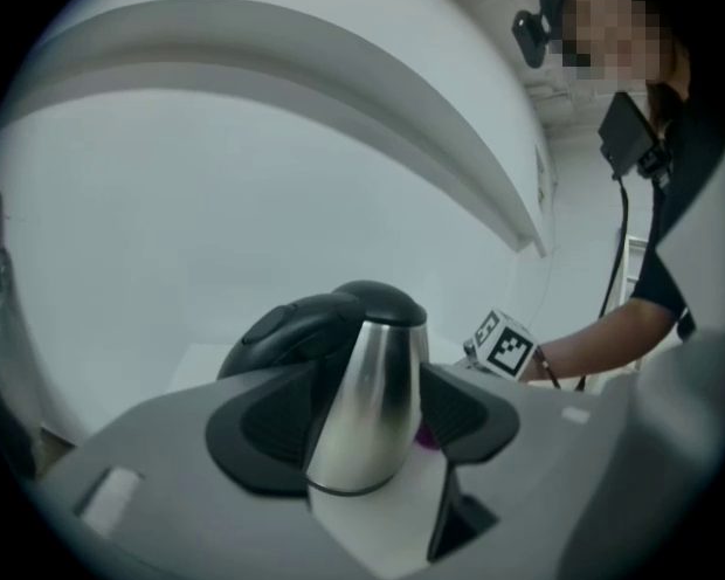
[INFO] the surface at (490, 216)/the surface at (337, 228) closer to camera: the surface at (337, 228)
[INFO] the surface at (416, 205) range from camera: 19 inches
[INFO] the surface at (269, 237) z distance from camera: 13 inches
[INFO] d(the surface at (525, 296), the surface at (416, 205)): 45 inches
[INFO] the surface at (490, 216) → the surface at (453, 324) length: 22 inches
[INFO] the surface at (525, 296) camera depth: 38 inches
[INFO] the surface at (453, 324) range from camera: 29 inches
